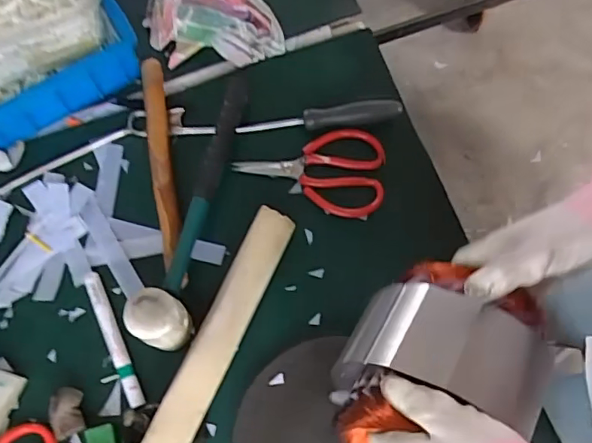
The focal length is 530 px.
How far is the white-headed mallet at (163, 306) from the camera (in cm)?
52.3
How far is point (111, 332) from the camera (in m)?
0.519
